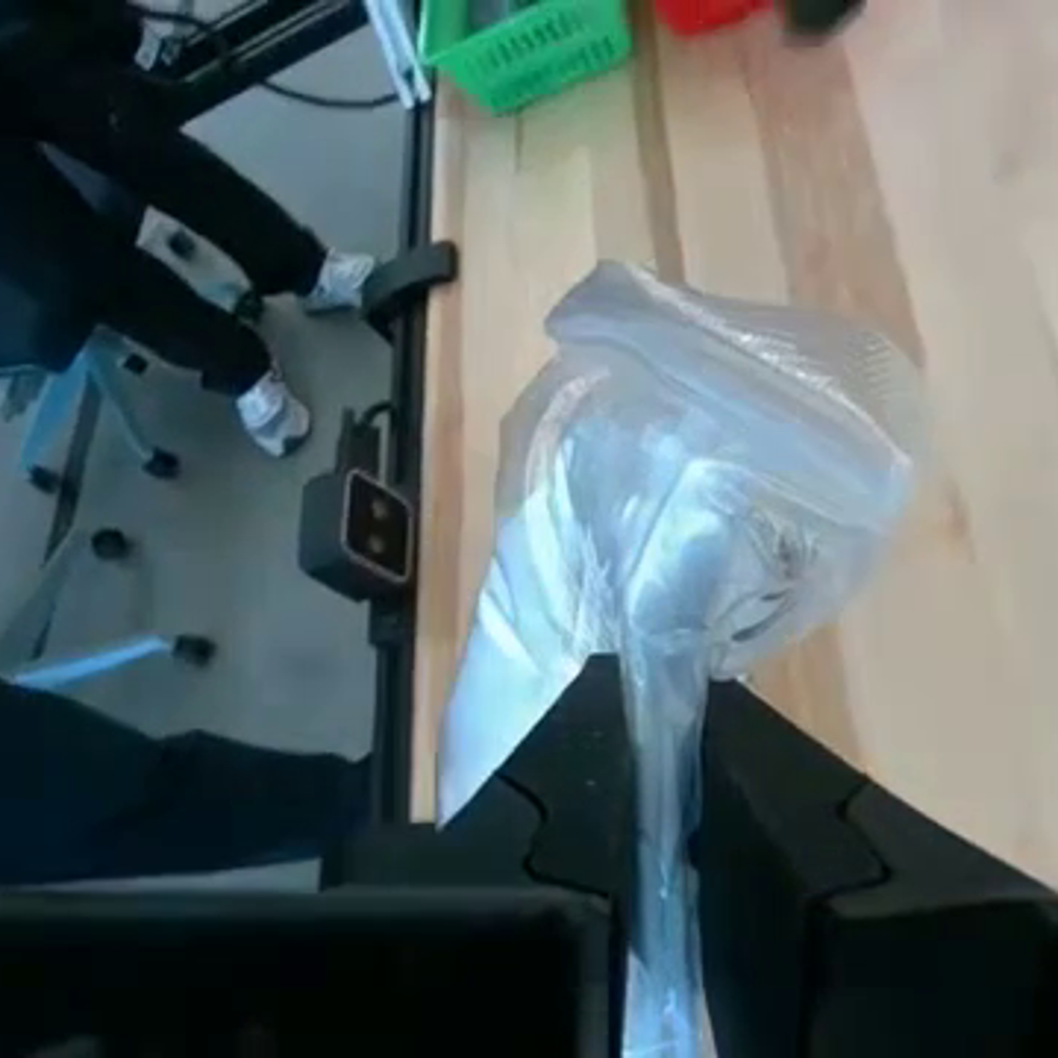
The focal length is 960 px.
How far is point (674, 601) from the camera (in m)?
0.106
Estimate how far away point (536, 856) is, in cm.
6.2
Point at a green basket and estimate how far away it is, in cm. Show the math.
Position in the image: (556, 45)
Edge pixels: (424, 57), (624, 57)
Span in the image = 624 − 424 = 200 px
Actual span ≈ 10.6 cm
Depth = focal length × actual span ÷ span in the image = 960 × 10.6 ÷ 200 = 50.9 cm
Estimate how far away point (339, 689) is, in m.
1.468
